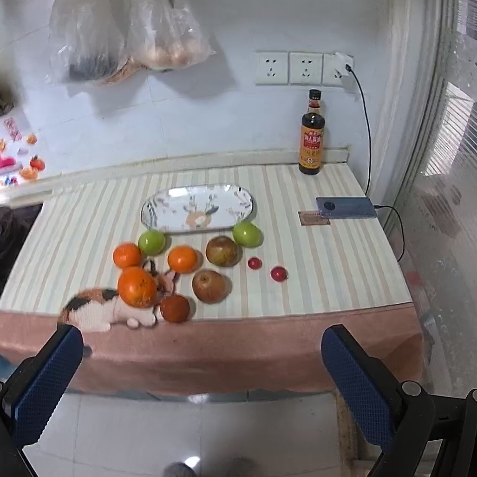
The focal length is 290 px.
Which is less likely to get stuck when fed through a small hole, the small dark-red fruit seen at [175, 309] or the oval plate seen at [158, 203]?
the small dark-red fruit

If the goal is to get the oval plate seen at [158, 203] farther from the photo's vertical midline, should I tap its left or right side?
right

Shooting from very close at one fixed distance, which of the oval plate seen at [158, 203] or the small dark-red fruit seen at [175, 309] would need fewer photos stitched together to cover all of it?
the small dark-red fruit

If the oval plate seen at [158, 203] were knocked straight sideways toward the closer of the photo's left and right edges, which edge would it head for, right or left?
left

